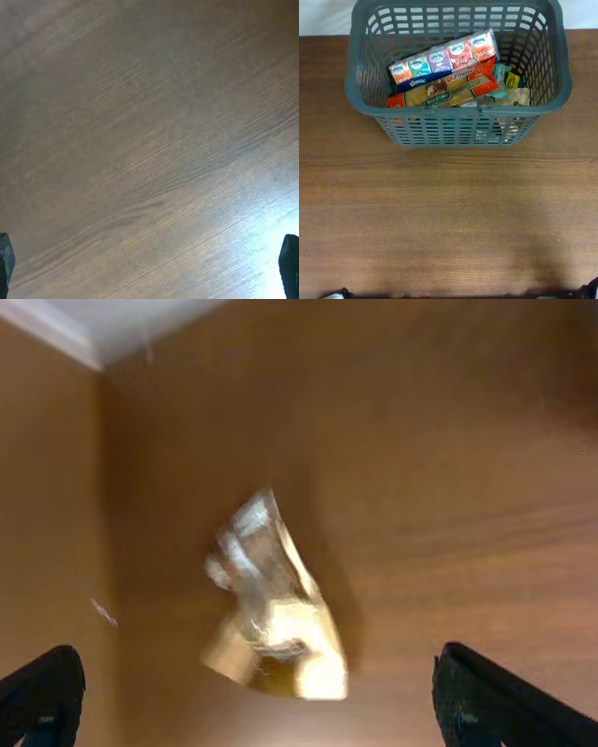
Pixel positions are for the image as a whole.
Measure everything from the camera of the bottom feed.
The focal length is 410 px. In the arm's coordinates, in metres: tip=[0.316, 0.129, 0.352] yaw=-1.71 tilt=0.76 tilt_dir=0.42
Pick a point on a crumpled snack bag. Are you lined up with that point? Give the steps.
Crumpled snack bag: at (275, 615)
Where the gripper would land, going straight down: (429, 610)
Error right in the picture ~ -0.153 m
Error up in the picture ~ -0.007 m
Picture right, in the arm's axes = (cos(yaw), sin(yaw)) = (cos(-1.71), sin(-1.71)) = (-0.139, -0.990)
Picture up, in the arm's axes = (-sin(yaw), cos(yaw)) = (0.990, -0.139)
Move = error right * picture right + error up * picture up = -0.153 * (-0.139, -0.990) + (-0.007) * (0.990, -0.139) = (0.014, 0.152) m
Goal = tip + move = (0.316, 0.129) + (0.014, 0.152) = (0.330, 0.281) m
Length of the move = sqrt(0.014**2 + 0.152**2) = 0.153 m
Lined up (within 0.02 m)? 0.153 >= 0.02, so no
